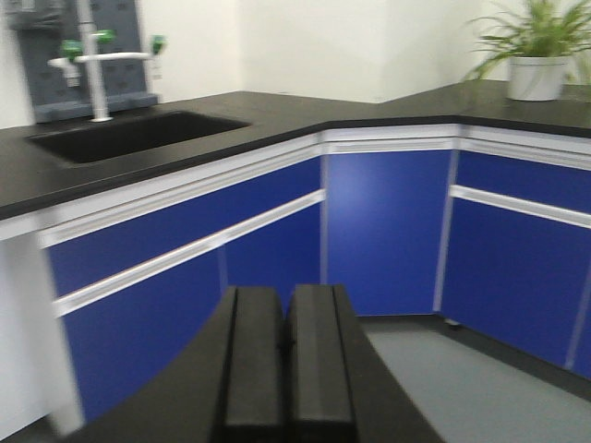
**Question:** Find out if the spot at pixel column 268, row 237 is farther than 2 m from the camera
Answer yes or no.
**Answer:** No

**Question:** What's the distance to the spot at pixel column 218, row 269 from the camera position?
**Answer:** 1.148 m

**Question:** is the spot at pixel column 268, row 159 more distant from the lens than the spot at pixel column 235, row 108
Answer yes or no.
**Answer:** No

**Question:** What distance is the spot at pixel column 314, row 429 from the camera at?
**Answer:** 0.073 m

